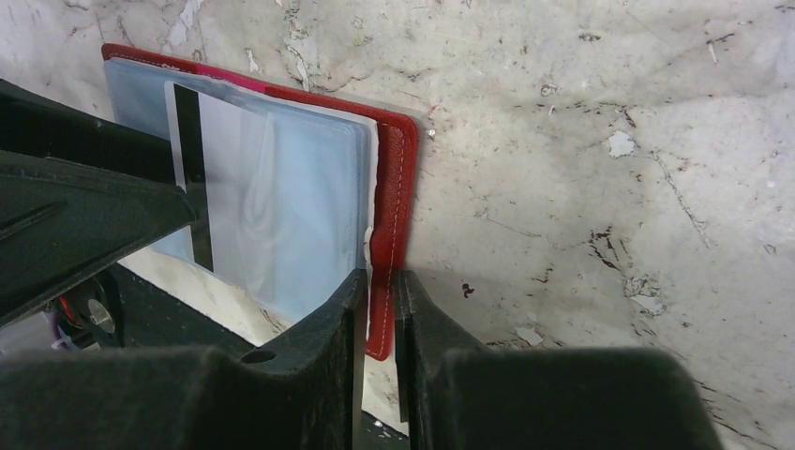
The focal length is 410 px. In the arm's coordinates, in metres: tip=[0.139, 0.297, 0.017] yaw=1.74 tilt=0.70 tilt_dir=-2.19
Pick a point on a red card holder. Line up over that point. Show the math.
Red card holder: at (398, 136)
Where the gripper would land: (385, 275)
Gap right in the picture ≈ 0.006 m
Gap up in the picture ≈ 0.052 m
Picture right, in the arm's axes = (cos(yaw), sin(yaw)) = (cos(1.74), sin(1.74)) = (-0.168, 0.986)
Picture up, in the arm's axes = (-sin(yaw), cos(yaw)) = (-0.986, -0.168)
Move = gap right × picture right + gap up × picture up = 0.006 × (-0.168, 0.986) + 0.052 × (-0.986, -0.168) = (-0.052, -0.003) m
New position = tip + move = (0.139, 0.297) + (-0.052, -0.003) = (0.087, 0.294) m
Distance to move = √((-0.052)² + (-0.003)²) = 0.052 m
Lined up to begin with (within 0.02 m)? 0.052 ≥ 0.02, so no
